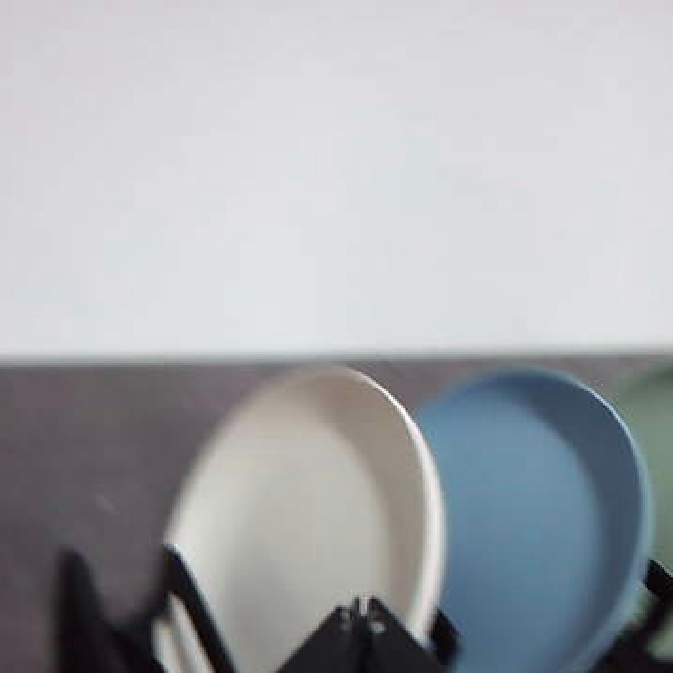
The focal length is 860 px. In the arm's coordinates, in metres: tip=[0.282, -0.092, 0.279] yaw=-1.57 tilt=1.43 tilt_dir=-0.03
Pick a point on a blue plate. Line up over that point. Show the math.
Blue plate: at (541, 467)
Where the gripper would land: below the image
Offset right in the image ~ 0.131 m
Offset up in the image ~ 0.321 m
Image right, in the arm's axes = (cos(yaw), sin(yaw)) = (cos(-1.57), sin(-1.57)) = (0.001, -1.000)
Image up, in the arm's axes = (-sin(yaw), cos(yaw)) = (1.000, 0.001)
Move = offset right * image right + offset up * image up = 0.131 * (0.001, -1.000) + 0.321 * (1.000, 0.001) = (0.321, -0.131) m
Goal = tip + move = (0.282, -0.092) + (0.321, -0.131) = (0.603, -0.223) m
Length of the move = sqrt(0.321**2 + (-0.131)**2) = 0.347 m
Lined up before moving (within 0.02 m)? 0.347 >= 0.02, so no
